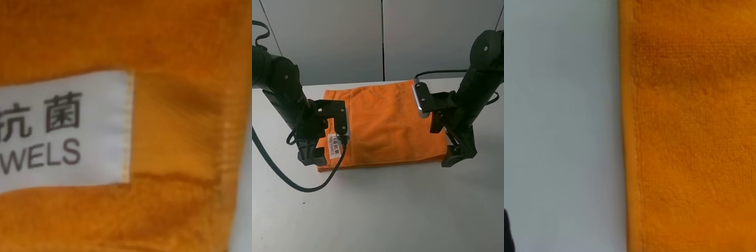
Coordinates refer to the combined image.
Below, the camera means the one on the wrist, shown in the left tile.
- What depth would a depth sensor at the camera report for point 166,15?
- Looks like 13.2 cm.
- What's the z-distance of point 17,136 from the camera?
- It's roughly 13.5 cm from the lens.
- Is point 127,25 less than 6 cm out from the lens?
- No.
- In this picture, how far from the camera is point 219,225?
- I'd estimate 14.5 cm.
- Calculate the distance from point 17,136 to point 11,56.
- They're about 2.0 cm apart.
